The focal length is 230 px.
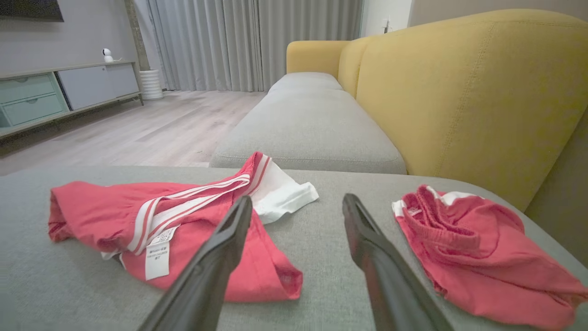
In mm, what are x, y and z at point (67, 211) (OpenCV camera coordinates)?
(-238, 29, 228)

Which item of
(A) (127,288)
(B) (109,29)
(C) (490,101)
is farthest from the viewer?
(B) (109,29)

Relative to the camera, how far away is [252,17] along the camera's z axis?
3.166 meters

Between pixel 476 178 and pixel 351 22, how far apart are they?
346.5 centimetres

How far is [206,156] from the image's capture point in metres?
1.446

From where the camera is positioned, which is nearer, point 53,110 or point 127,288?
point 127,288

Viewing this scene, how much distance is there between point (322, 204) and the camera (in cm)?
33.9

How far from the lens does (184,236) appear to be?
243mm

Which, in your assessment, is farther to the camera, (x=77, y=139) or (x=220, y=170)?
(x=77, y=139)

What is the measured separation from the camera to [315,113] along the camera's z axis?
860 millimetres

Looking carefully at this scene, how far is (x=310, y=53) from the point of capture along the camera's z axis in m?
2.542

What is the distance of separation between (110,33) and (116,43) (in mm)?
120

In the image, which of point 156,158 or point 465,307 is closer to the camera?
point 465,307

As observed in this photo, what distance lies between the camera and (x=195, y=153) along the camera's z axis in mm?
1487

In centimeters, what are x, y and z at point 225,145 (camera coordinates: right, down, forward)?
(-19.8, -11.0, 65.3)

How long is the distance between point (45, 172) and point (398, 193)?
2.277ft

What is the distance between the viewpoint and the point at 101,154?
1470mm

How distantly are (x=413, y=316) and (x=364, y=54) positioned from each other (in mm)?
1599

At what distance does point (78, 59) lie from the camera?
2.227 meters

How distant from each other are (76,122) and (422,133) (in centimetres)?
299.4

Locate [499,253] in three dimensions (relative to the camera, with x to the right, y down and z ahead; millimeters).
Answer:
(202, 68, 216)

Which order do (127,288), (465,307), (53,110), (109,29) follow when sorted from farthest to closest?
1. (109,29)
2. (53,110)
3. (127,288)
4. (465,307)

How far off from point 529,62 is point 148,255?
0.706m
